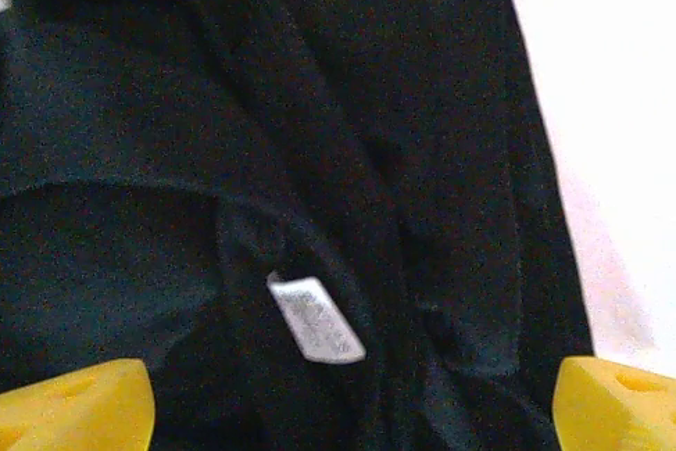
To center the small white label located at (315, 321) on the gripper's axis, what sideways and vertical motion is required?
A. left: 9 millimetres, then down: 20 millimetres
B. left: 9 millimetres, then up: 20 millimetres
A.

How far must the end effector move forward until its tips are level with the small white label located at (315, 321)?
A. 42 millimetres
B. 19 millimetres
A.

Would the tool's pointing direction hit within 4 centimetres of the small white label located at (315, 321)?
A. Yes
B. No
A.

